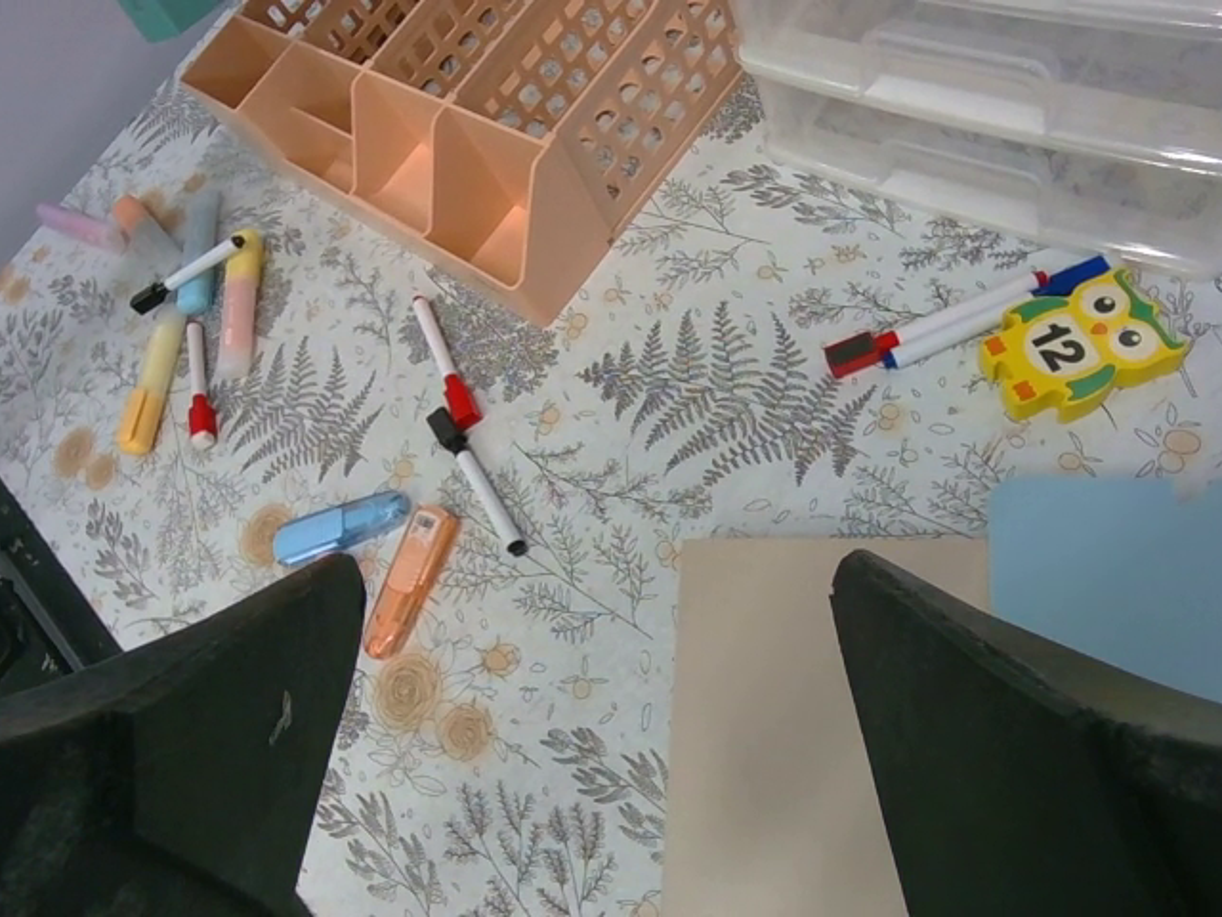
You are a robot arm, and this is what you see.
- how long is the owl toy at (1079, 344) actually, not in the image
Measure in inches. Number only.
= 2.8
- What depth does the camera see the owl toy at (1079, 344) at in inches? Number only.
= 13.8
